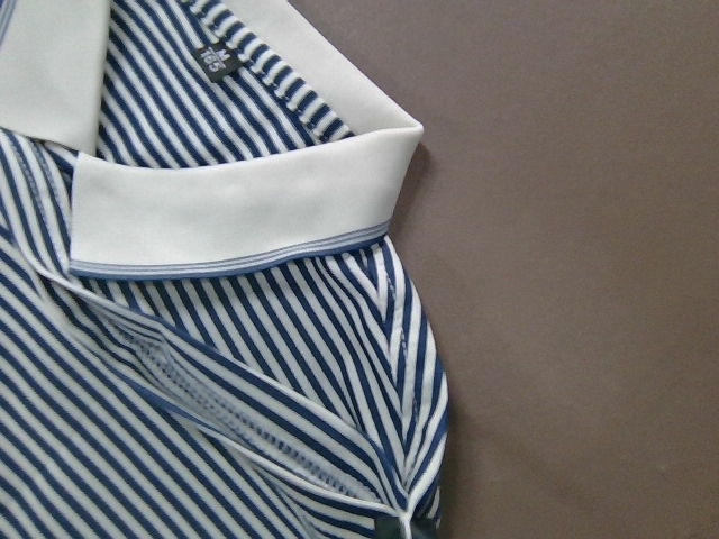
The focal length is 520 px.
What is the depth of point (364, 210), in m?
0.186
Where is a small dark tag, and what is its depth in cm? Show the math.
Pixel: (218, 61)
Endpoints: (202, 68), (233, 50)
Size in the image = √((233 - 202)² + (68 - 50)²) = 36 px
Real size ≈ 1.4 cm
Depth = focal length · real size / size in the image = 520 · 1.4 / 36 = 20.2 cm
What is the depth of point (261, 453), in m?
0.180
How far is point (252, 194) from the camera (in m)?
0.191
